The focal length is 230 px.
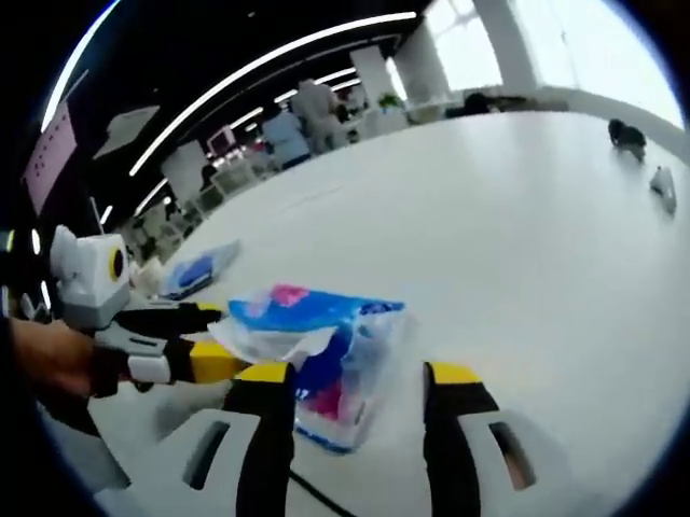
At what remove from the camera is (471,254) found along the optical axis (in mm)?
182

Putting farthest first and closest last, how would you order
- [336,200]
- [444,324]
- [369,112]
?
[369,112] → [336,200] → [444,324]

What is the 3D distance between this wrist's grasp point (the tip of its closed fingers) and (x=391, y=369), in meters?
0.02

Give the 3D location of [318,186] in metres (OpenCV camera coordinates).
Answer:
(-0.088, -0.180, 0.517)

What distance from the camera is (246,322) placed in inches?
6.35

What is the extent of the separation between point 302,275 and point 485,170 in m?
0.32

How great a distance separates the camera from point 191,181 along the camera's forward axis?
13.369 ft

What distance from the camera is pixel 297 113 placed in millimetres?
2161

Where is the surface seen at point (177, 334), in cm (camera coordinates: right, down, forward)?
(-17.0, 6.8, 16.1)

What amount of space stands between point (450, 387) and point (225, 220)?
31.17 inches

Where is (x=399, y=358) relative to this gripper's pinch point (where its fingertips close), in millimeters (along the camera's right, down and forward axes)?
(17, 6, 8)

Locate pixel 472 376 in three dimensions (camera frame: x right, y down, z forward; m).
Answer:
(0.053, 0.052, 0.086)

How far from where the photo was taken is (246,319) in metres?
0.17

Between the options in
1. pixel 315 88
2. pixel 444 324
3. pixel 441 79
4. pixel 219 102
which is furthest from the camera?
pixel 219 102

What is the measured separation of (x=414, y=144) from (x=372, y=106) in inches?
202.23

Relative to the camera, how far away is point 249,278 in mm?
288

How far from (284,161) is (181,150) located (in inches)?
149.84

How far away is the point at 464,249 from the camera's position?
0.19 m

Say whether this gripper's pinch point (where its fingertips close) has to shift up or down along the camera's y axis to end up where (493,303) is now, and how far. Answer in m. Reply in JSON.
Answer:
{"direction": "up", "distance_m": 0.027}

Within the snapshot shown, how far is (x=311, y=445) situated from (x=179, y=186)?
589.6 centimetres

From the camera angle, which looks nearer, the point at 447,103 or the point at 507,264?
the point at 507,264

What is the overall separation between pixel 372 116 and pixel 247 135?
14.360 ft

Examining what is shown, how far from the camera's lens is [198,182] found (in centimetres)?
417.0

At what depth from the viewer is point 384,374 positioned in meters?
0.13

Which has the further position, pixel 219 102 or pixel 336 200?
pixel 219 102

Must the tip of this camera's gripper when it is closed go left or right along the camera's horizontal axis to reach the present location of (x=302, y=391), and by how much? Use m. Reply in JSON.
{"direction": "left", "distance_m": 0.045}

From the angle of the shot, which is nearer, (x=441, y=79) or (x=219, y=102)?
(x=441, y=79)
